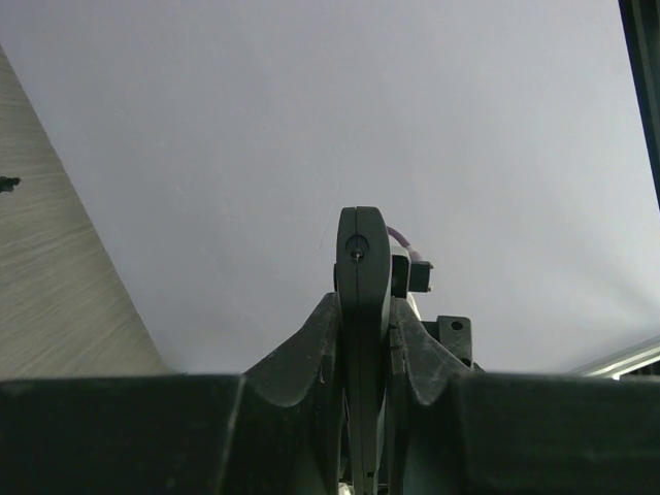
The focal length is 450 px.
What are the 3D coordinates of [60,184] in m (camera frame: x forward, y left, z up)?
(0.672, 0.385, 0.091)

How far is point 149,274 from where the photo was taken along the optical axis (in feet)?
2.465

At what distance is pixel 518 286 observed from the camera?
802 mm

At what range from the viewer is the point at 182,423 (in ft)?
0.109

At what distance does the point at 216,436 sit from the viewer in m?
0.034

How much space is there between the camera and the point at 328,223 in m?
0.760

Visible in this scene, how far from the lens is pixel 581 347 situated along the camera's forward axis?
0.833 meters

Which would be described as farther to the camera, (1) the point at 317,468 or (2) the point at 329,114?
(2) the point at 329,114

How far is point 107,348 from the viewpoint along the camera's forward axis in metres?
0.635

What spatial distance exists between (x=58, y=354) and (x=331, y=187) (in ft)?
1.442

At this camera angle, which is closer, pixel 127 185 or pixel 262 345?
pixel 127 185

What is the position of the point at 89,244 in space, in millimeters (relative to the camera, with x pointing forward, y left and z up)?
(686, 352, 4)

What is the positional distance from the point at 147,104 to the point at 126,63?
6.4 centimetres

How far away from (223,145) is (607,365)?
0.819 m

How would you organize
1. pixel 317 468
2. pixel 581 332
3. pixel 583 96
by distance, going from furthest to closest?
pixel 581 332, pixel 583 96, pixel 317 468

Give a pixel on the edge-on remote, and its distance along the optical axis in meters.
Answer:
[363, 268], 0.108 meters

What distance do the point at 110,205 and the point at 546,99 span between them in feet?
2.412

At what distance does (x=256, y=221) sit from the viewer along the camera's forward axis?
750 mm
